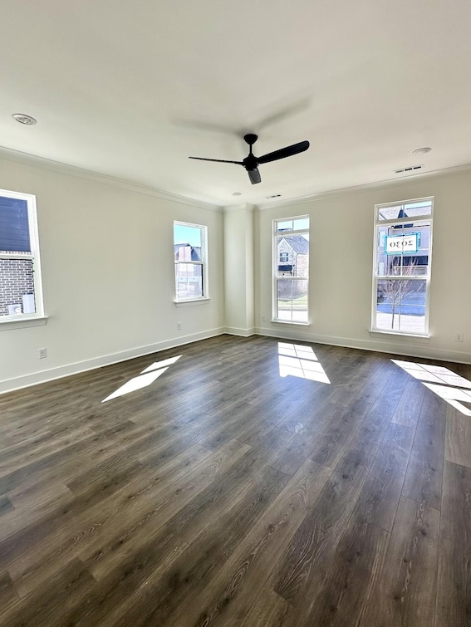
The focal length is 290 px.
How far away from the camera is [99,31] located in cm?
162

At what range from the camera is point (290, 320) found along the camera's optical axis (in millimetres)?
6028

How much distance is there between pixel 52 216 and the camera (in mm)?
3623

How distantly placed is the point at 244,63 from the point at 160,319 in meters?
3.98

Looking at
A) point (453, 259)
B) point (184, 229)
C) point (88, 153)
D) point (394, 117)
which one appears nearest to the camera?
point (394, 117)

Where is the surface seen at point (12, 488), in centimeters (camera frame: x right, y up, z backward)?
(-146, -114, -194)

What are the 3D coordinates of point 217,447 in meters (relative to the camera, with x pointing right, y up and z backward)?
(-0.15, -1.05, -2.38)

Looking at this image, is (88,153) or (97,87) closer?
(97,87)

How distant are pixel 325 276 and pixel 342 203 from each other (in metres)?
1.32

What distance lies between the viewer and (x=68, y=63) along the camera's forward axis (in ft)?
6.08

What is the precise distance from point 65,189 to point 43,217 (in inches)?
19.1

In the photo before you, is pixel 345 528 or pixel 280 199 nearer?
pixel 345 528

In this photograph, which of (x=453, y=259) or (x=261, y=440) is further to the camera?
(x=453, y=259)

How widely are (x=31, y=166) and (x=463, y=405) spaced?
5498 mm

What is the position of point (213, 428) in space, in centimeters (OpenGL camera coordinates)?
(-20, -101, -265)

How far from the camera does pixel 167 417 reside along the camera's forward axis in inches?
112

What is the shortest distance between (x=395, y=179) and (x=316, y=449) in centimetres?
430

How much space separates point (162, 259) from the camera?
5075mm

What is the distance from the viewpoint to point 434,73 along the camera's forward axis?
207 centimetres

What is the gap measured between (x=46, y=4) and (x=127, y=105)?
0.90 meters

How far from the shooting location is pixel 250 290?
6.29m

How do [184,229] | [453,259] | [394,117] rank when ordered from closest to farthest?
1. [394,117]
2. [453,259]
3. [184,229]

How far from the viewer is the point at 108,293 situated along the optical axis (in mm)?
4335
